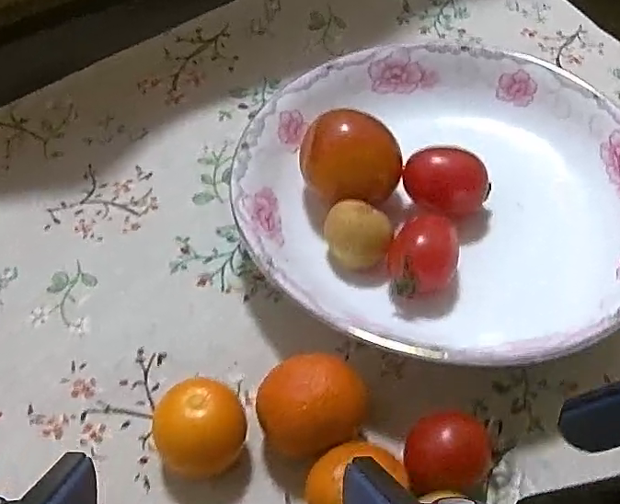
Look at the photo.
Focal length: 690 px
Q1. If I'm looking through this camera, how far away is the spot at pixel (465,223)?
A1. 28.6 cm

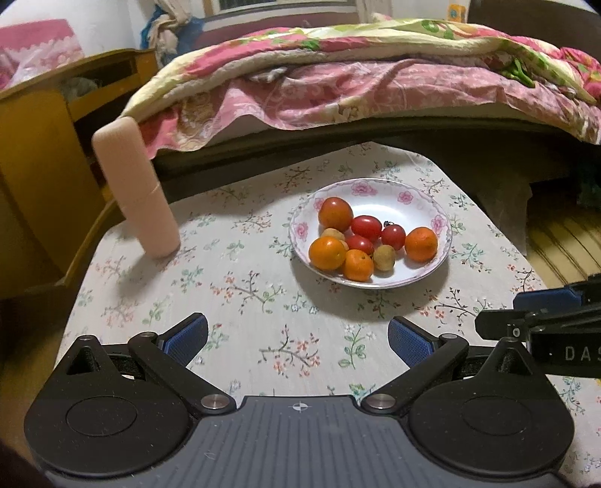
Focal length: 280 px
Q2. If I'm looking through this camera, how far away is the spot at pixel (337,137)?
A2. 41.6 cm

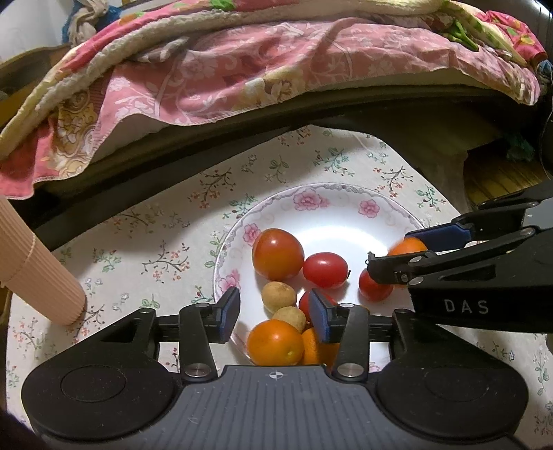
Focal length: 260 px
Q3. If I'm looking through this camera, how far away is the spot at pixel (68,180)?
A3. 23.7 cm

